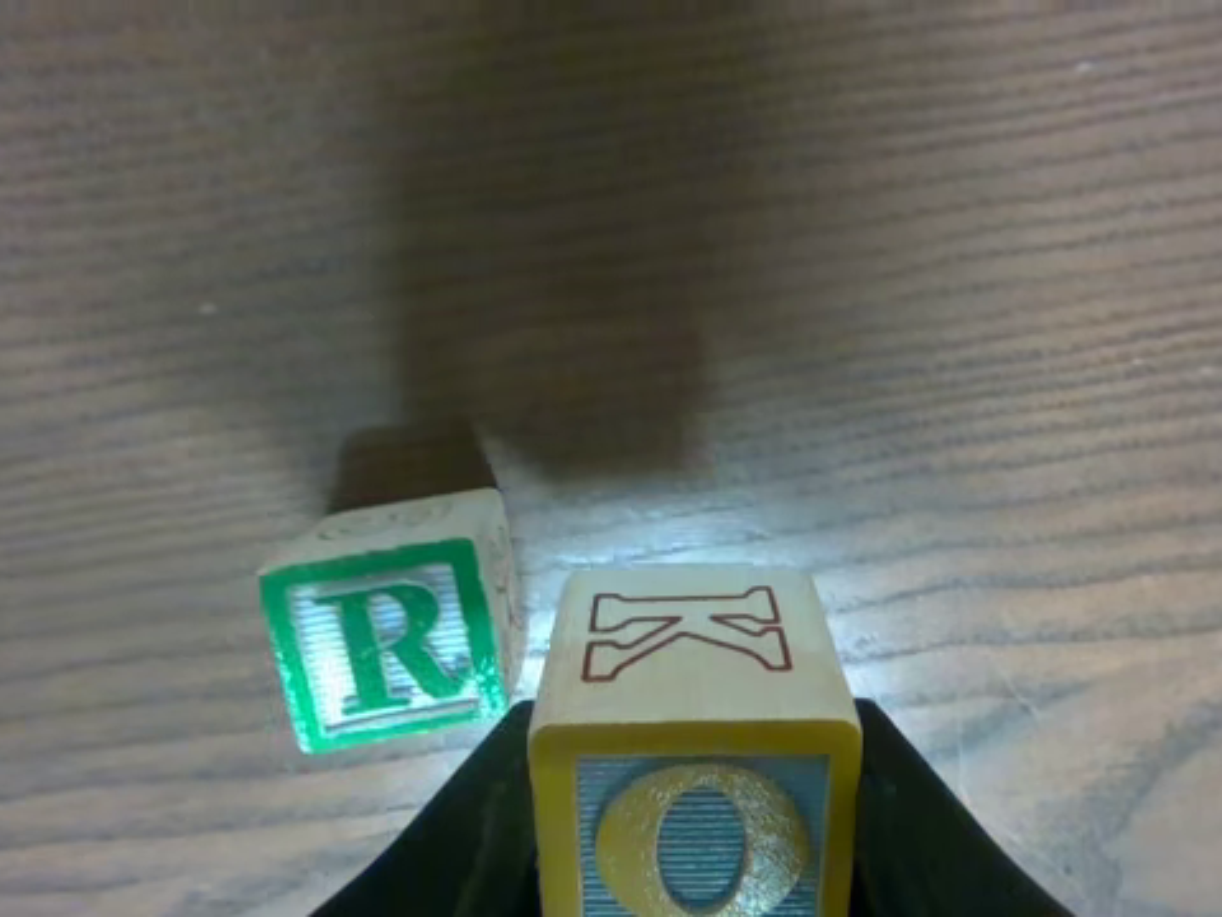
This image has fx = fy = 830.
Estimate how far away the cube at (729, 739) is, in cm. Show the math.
Real size ~ 2.9 cm
Edge pixels: (530, 742), (861, 738)
Apparent size = sqrt((861 - 530)**2 + (742 - 738)**2) = 331 px
Depth = focal length * real size / apparent size = 830 * 2.9 / 331 = 7.3 cm
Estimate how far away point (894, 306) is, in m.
0.14
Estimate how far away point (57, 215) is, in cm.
12.8
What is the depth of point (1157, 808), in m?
0.17
